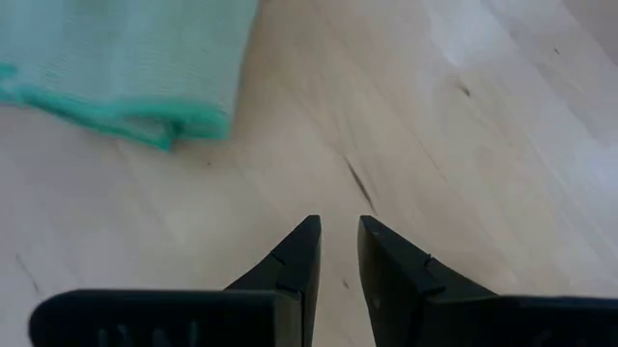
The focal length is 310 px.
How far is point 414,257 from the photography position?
0.237 ft

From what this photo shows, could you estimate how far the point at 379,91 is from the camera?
0.19m

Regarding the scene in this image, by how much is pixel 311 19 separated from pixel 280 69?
40mm

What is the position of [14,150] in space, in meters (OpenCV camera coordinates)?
(-0.159, -0.014, 0.165)

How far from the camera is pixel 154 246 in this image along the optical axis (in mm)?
162

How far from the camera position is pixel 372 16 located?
0.20 meters

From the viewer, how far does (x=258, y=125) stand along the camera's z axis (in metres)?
0.18

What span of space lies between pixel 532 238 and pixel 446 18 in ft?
0.48

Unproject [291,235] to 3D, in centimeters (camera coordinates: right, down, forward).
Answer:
(-0.6, 1.6, 8.5)

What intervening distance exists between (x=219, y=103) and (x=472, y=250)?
0.16 m

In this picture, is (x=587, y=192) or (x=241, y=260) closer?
(x=241, y=260)

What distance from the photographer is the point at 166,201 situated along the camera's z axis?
0.546ft

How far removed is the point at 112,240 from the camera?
0.16 m

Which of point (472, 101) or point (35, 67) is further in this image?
point (472, 101)

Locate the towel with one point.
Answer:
(126, 58)

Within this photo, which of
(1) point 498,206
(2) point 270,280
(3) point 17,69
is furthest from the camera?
(1) point 498,206

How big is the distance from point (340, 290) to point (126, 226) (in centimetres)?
11.7

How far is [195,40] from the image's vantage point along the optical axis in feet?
0.49
